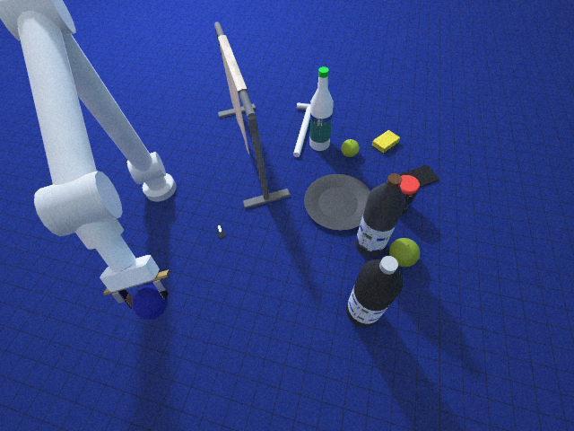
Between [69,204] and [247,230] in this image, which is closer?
[69,204]

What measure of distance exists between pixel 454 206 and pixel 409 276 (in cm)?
30.2

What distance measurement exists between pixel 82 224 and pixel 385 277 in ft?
1.724

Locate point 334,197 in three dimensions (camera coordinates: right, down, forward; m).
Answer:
(0.162, -0.059, 1.014)

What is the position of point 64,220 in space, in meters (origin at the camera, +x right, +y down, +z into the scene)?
(-0.340, 0.008, 0.459)

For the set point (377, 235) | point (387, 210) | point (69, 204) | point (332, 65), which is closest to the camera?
point (69, 204)

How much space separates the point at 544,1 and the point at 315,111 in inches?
67.67

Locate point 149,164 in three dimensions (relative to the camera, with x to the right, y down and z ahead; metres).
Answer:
(-0.430, -0.158, 0.938)

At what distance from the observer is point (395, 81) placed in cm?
135.0

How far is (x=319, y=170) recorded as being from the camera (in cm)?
108.9

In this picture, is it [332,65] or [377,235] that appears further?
[332,65]

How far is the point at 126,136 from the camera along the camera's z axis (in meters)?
0.813

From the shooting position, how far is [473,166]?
1061 millimetres

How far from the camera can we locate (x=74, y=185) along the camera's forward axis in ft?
1.516

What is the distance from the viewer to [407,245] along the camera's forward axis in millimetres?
826

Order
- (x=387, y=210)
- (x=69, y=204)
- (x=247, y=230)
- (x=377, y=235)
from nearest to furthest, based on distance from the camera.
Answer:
(x=69, y=204) → (x=387, y=210) → (x=377, y=235) → (x=247, y=230)

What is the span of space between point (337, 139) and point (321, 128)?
0.140 meters

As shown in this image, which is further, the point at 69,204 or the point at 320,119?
the point at 320,119

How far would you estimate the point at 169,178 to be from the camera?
3.475ft

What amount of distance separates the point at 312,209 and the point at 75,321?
29.76 inches

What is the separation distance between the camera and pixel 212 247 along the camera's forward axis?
940 mm

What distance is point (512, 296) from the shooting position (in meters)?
0.811

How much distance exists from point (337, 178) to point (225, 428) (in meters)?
0.781
